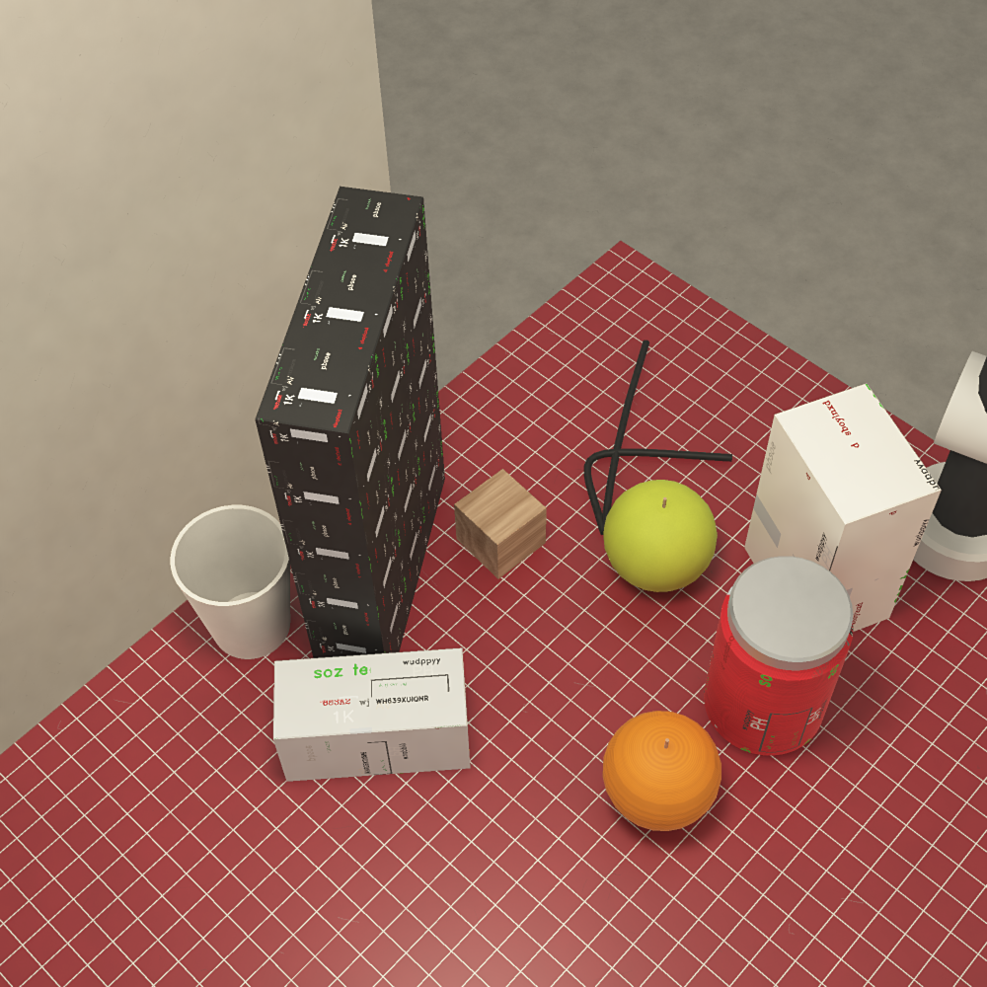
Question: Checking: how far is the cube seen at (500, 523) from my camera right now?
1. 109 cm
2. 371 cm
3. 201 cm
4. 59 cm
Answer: 1

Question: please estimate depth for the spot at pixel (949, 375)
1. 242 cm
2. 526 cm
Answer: 1

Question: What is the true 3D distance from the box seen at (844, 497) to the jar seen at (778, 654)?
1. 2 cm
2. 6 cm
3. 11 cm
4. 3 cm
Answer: 3

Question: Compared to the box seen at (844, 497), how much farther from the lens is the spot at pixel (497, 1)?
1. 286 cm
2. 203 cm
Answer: 2

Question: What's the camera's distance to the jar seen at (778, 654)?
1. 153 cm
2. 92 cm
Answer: 2

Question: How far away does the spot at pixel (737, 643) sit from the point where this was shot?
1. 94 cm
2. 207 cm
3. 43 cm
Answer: 1

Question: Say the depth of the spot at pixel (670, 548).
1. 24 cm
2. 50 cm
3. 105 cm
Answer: 3

